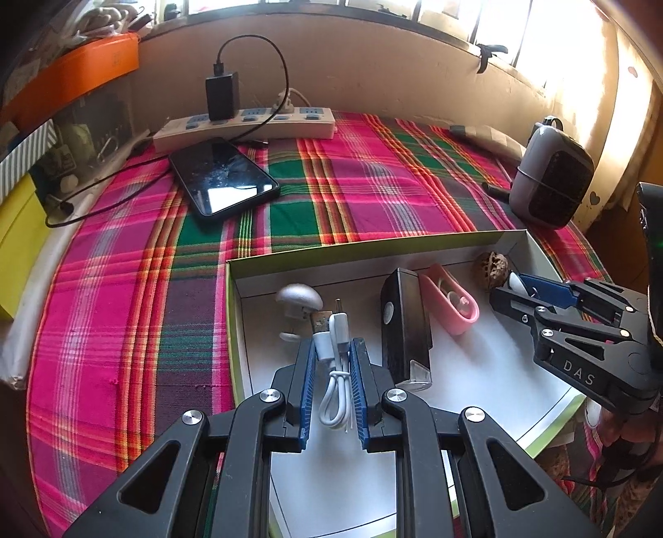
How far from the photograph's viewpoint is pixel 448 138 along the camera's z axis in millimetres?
389

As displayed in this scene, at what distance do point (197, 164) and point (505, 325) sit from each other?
321mm

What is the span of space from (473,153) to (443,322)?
1.246 feet

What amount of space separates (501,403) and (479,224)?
0.178m

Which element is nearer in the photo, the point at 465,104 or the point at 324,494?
the point at 324,494

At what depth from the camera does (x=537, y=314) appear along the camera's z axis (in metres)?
0.113

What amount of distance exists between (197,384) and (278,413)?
0.238 feet

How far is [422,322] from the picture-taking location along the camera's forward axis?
124 mm

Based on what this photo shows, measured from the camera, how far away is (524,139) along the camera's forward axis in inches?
18.22

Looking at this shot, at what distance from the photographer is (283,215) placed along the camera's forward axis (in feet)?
0.642

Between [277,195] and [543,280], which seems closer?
[543,280]

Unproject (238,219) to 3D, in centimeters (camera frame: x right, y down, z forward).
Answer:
(-7.3, -4.9, 18.9)

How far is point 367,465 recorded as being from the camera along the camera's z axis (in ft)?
0.332

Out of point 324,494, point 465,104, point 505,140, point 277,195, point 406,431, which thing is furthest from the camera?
point 465,104

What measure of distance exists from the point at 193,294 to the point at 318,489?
0.442 feet

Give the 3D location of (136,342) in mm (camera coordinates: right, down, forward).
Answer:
(-121, 38, 122)

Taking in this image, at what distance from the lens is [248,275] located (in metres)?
0.134

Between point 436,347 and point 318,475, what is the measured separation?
0.099 m

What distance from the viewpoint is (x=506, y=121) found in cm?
42.7

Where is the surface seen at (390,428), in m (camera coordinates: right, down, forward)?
(0.018, 0.045, 0.067)

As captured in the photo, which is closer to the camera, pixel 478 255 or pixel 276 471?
pixel 276 471

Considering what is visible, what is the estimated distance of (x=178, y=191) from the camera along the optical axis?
0.683ft

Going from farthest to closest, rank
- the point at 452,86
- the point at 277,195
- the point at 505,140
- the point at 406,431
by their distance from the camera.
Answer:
1. the point at 452,86
2. the point at 505,140
3. the point at 277,195
4. the point at 406,431
